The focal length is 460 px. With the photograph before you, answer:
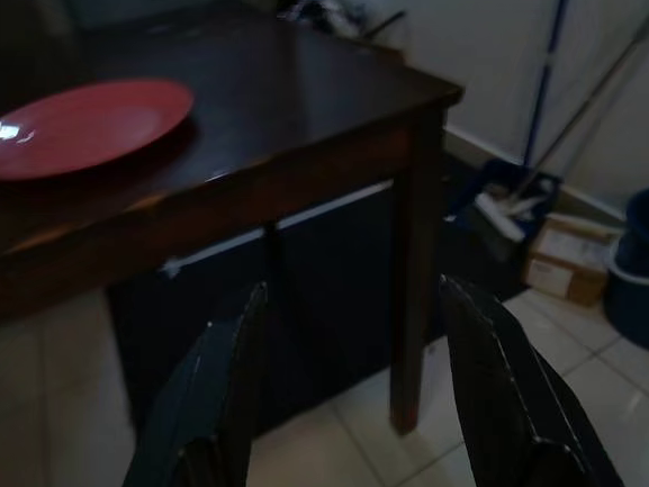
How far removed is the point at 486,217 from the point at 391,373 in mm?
638

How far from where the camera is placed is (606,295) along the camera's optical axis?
1.017 metres

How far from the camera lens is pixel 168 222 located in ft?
1.187

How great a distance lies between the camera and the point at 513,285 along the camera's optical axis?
1.132m

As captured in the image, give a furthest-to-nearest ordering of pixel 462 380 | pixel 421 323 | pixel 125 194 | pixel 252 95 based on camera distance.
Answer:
pixel 421 323 → pixel 252 95 → pixel 125 194 → pixel 462 380

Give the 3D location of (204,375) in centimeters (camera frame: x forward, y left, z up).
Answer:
(7.2, 1.9, -2.1)

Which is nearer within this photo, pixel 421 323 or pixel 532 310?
pixel 421 323

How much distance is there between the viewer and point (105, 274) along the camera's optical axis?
363 millimetres

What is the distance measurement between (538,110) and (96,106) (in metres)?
1.105

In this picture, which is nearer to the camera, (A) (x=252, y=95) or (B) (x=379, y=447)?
(A) (x=252, y=95)

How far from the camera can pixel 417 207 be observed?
519 millimetres

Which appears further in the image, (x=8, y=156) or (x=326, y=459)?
(x=326, y=459)

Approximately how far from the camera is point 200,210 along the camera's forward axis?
0.372 meters

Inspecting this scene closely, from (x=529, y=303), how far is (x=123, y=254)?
0.977 meters

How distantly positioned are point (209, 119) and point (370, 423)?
0.675 m

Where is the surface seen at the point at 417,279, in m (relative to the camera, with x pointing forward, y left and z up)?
(0.601, -0.122, -0.047)

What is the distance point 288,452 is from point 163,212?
663 millimetres

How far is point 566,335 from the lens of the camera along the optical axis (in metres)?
1.008

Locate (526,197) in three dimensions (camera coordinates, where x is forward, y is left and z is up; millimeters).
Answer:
(1322, -583, 133)

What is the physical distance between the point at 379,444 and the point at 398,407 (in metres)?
0.093

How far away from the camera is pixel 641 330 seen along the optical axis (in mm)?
950

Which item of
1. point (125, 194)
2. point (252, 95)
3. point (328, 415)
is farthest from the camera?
point (328, 415)

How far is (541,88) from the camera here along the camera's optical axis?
3.880ft
